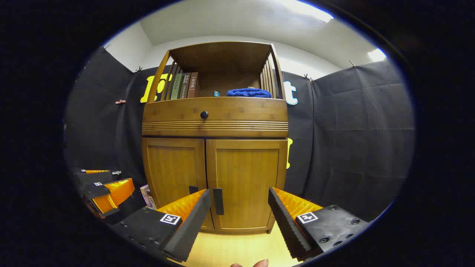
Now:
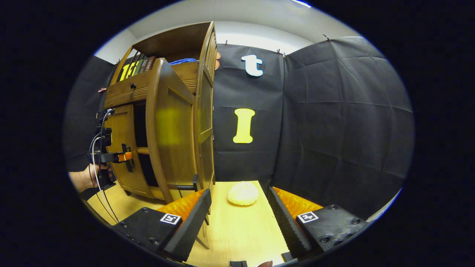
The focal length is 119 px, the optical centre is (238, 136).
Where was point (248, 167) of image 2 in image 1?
hidden
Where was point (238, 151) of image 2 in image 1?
hidden
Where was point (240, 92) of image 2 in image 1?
hidden
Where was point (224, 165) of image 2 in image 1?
hidden
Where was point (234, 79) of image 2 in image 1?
hidden
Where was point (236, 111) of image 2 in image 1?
hidden
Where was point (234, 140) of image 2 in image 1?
hidden
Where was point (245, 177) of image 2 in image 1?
hidden
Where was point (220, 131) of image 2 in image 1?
hidden
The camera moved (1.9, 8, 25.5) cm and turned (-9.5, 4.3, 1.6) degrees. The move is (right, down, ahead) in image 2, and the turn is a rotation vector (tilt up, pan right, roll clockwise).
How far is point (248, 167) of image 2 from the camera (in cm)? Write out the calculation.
In image 1: hidden, so can't triangulate
Depth by eye ≈ 62.7 cm
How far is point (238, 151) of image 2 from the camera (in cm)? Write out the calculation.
In image 1: hidden, so can't triangulate
Depth by eye ≈ 59.9 cm
